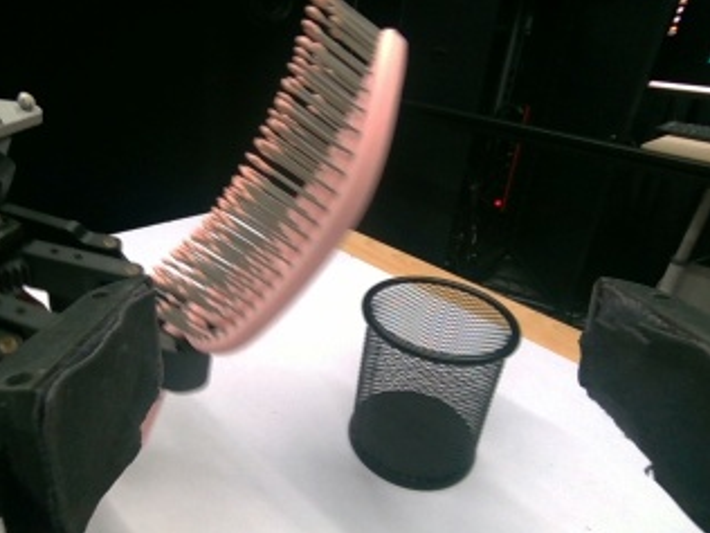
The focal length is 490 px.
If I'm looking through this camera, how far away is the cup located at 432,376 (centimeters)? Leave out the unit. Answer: 25.5
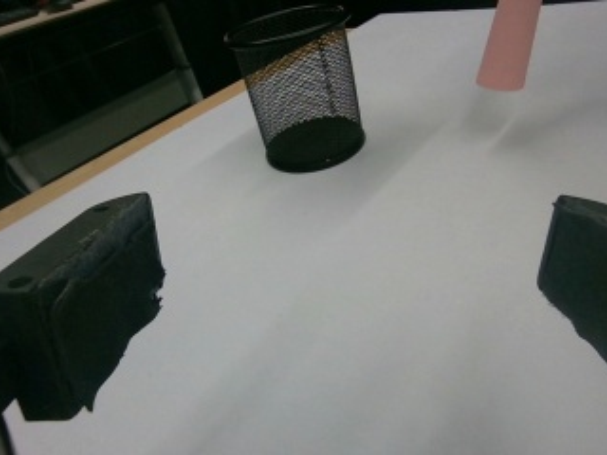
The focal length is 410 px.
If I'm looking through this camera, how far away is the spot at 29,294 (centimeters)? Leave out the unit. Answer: 6.1
